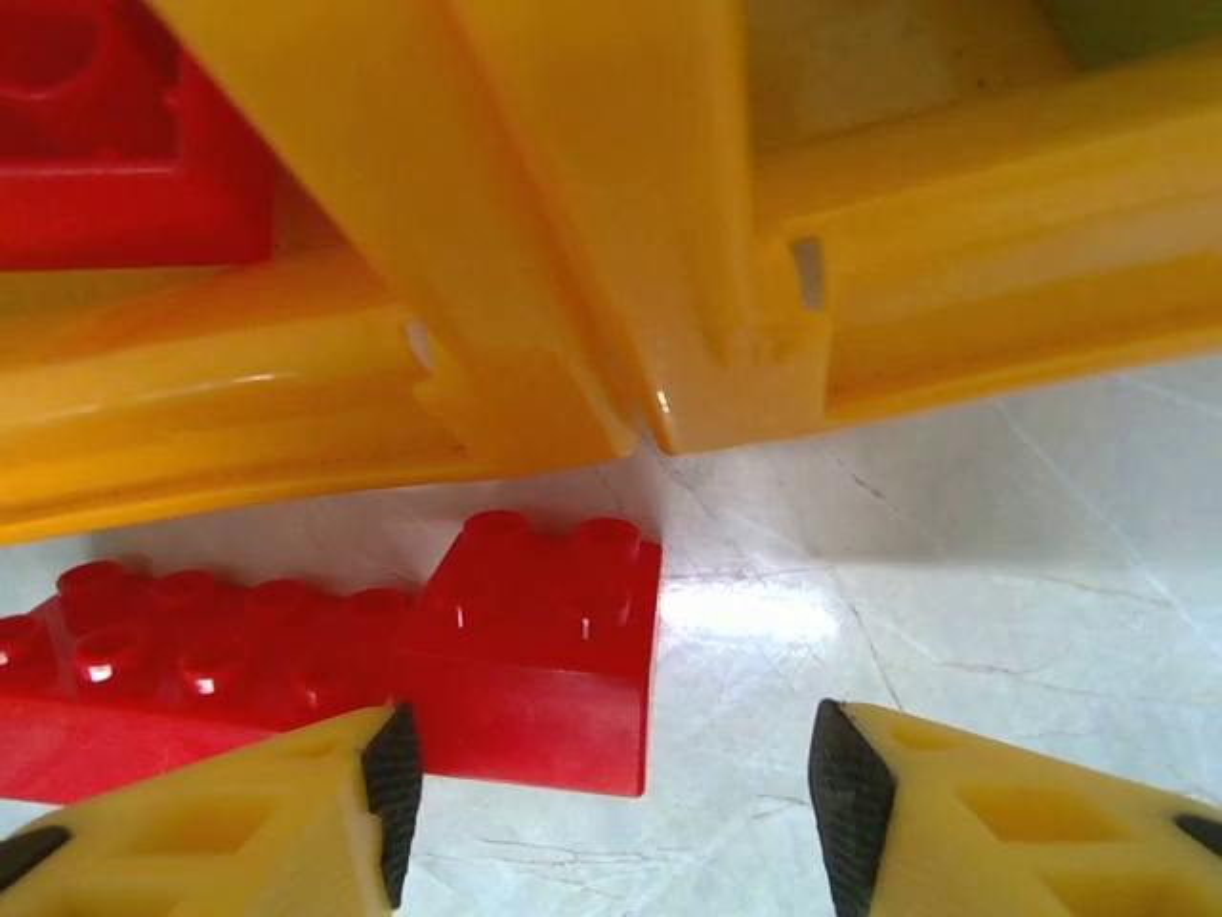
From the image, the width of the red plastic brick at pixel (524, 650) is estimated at 32 millimeters.
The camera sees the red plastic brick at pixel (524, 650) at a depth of 93 millimeters.
